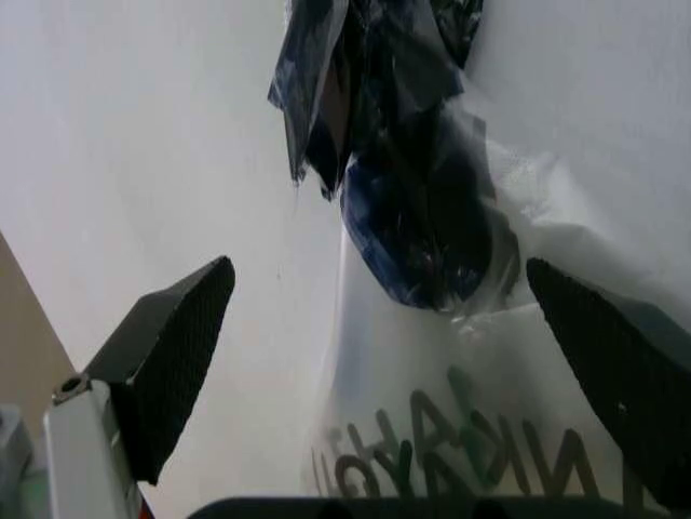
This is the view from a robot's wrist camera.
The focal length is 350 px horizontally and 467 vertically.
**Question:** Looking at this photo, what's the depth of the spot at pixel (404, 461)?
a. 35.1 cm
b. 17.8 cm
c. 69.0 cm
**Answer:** b

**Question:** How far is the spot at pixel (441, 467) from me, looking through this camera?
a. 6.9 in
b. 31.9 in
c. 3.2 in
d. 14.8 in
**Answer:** a

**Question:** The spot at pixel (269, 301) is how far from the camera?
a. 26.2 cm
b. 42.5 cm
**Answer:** a

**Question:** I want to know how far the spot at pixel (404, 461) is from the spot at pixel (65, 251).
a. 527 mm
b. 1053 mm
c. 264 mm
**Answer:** a

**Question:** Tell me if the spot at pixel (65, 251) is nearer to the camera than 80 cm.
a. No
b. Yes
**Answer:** b

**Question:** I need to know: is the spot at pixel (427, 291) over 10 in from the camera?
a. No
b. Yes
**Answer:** a

